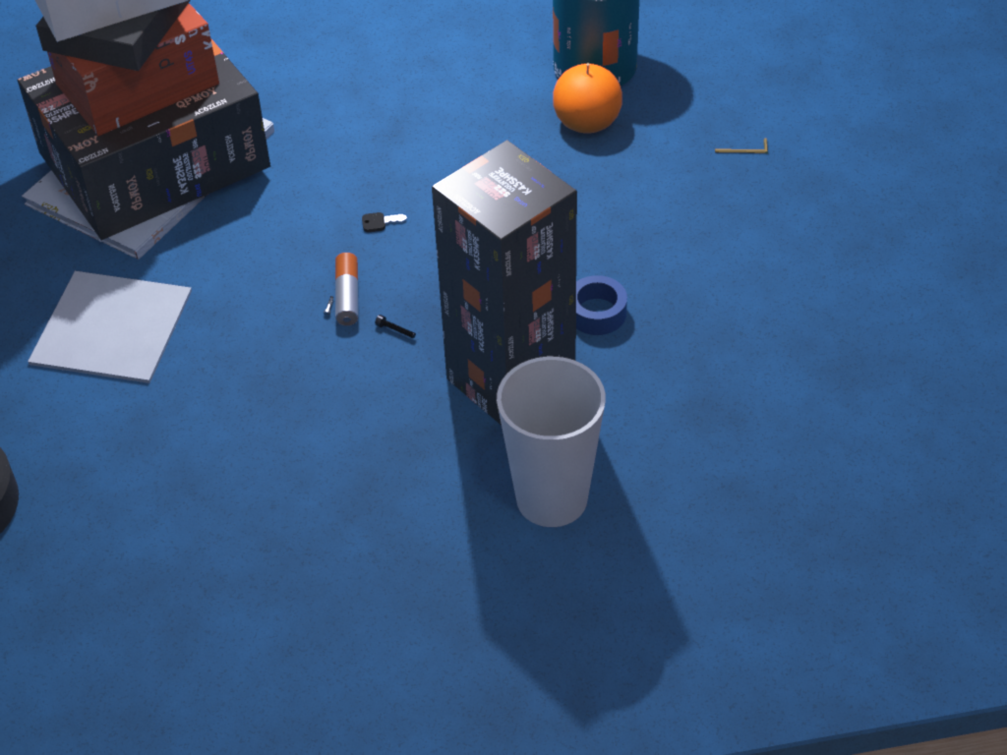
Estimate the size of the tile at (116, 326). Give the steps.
Physical span ≈ 10.1 cm
Endpoints: (51, 317), (171, 335)
Span in the image = sqrt((171 - 51)^2 + (335 - 317)^2) = 121 px
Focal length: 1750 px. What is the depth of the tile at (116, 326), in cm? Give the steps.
Distance from the camera = focal length * physical span / span in the image = 1750 * 10.1 / 121 = 146.1 cm
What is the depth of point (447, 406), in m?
1.335
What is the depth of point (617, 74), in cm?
155.2
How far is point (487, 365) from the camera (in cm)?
128.3
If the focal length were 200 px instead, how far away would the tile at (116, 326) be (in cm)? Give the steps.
Distance from the camera = focal length * physical span / span in the image = 200 * 10.1 / 121 = 16.7 cm
